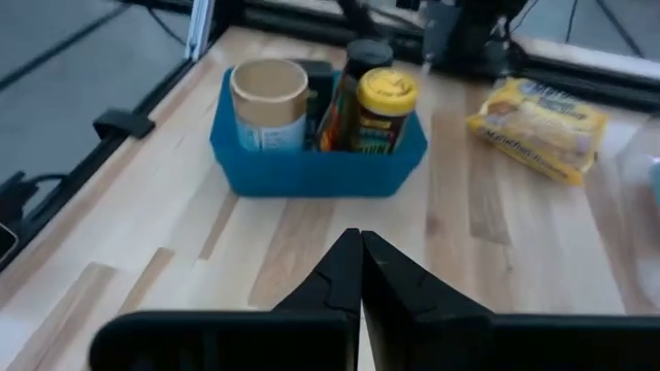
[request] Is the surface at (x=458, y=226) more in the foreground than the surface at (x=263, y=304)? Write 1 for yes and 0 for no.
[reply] 0
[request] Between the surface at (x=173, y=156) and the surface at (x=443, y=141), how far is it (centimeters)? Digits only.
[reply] 30.4
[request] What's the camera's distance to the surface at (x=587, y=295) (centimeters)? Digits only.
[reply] 29.1
